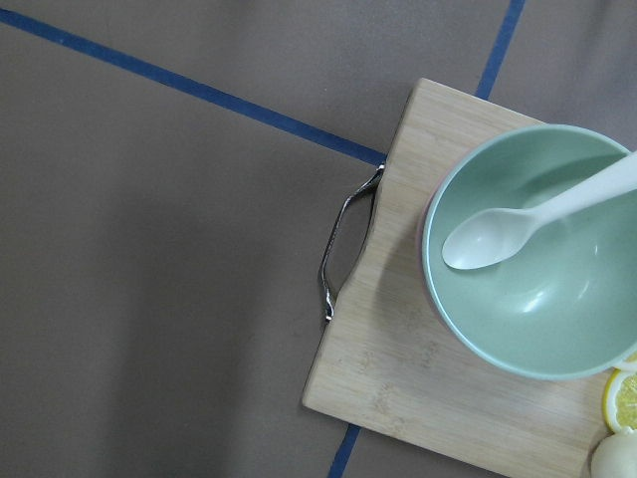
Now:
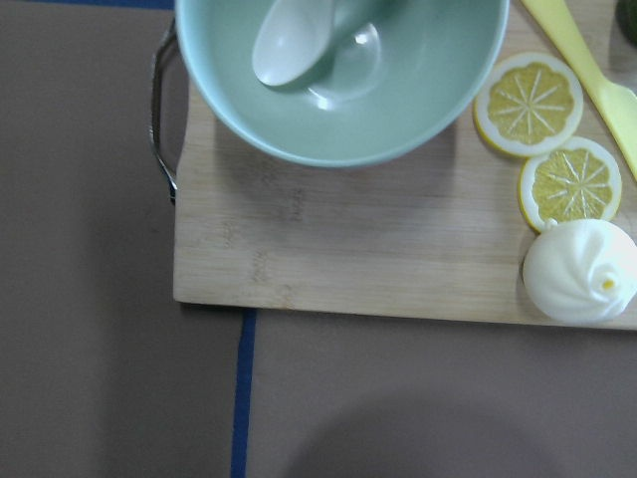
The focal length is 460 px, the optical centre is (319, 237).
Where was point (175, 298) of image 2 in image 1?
[304, 403]
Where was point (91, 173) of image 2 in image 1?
[261, 276]
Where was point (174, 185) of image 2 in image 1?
[332, 308]
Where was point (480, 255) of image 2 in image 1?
[561, 435]
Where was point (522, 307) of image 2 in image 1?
out of view
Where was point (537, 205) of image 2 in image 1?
[616, 409]
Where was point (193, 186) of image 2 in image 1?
[349, 315]
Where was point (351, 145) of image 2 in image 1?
[514, 344]
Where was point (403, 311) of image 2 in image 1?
[488, 464]
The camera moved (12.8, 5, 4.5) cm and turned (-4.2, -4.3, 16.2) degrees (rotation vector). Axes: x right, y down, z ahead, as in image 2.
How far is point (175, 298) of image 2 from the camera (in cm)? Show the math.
Same point in image 1: (304, 403)
Lens distortion: small
Without the rotation = (304, 403) rotated by (4.2, 4.3, -16.2) degrees = (379, 360)
Parallax in x = 379 - 175 = 204 px
Pixels from centre = 379 - 319 = 60 px
Depth = (focal length * move right - pixels from centre * move ahead) / parallax = (460 * 12.8 - 60 * 4.5) / 204 = (5888 - 270) / 204 = 5618 / 204 = 27.5 cm
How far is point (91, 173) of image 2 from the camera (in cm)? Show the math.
Same point in image 1: (261, 276)
Lens distortion: small
Without the rotation = (261, 276) rotated by (4.2, 4.3, -16.2) degrees = (304, 252)
Parallax in x = 304 - 91 = 213 px
Pixels from centre = 304 - 319 = -15 px
Depth = (focal length * move right - pixels from centre * move ahead) / parallax = (460 * 12.8 - (-15) * 4.5) / 213 = (5888 - (-67.5)) / 213 = 5955.5 / 213 = 28.0 cm
